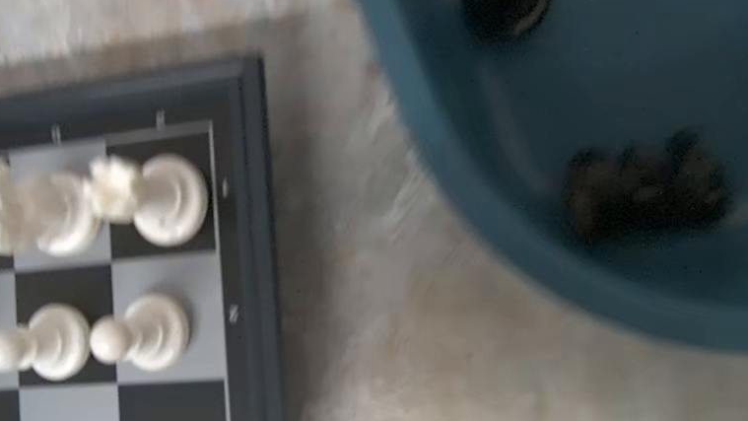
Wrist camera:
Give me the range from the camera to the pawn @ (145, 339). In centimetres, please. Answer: approx. 14.8 centimetres
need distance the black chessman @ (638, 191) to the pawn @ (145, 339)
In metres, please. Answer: approx. 0.112 metres
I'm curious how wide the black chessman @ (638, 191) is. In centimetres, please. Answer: approx. 1.7 centimetres
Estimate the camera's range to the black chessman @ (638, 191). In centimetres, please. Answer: approx. 14.4 centimetres
